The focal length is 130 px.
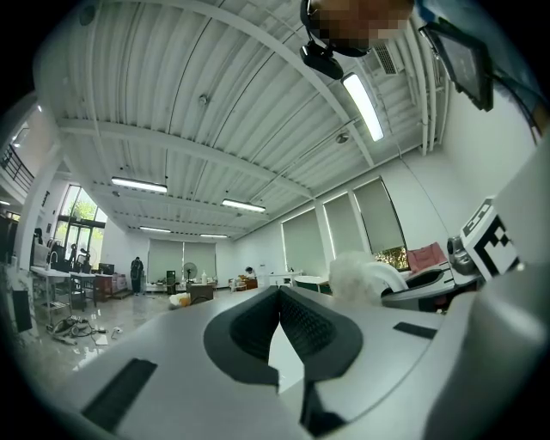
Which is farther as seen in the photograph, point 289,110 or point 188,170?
point 188,170

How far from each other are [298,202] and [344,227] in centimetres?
142.9

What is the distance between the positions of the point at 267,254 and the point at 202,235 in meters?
2.90

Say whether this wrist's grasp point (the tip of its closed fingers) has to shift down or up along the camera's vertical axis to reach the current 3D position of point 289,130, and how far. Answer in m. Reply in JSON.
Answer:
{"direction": "up", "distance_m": 1.424}

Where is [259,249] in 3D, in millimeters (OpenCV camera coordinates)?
(-681, 1151, 5186)

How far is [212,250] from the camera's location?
5787 millimetres

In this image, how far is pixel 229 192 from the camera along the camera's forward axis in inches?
121.16

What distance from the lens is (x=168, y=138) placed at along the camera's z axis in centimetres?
134.8

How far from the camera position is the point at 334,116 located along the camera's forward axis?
1.48 m

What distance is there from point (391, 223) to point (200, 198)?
450.2 cm

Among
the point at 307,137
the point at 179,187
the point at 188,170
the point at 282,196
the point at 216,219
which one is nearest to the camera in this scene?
the point at 307,137

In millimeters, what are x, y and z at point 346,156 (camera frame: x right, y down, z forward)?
(1408, -1303, 2269)

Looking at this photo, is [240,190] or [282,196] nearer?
[240,190]

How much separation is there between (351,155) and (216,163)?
8.584ft

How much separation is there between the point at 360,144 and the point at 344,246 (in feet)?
7.18

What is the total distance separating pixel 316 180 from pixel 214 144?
233.0 cm

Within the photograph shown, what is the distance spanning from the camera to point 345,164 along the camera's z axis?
2487 millimetres

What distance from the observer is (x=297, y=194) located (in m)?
3.54

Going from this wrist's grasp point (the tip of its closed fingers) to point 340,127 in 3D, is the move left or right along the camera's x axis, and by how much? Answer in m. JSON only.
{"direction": "right", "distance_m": 0.869}

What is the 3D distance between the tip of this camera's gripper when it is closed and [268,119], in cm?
203.1

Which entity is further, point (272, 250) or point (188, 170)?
point (272, 250)

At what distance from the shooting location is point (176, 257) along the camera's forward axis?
16.009ft

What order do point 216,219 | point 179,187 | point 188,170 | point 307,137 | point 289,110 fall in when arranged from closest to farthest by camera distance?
point 289,110
point 307,137
point 188,170
point 179,187
point 216,219

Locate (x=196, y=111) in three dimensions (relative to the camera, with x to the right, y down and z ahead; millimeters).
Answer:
(-1023, -1407, 1197)

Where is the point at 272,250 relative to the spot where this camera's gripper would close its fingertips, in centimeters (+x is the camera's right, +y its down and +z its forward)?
(-14.6, 99.7, 449.4)

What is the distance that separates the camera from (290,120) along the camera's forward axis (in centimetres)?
155.6

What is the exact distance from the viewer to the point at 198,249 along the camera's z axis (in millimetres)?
5448
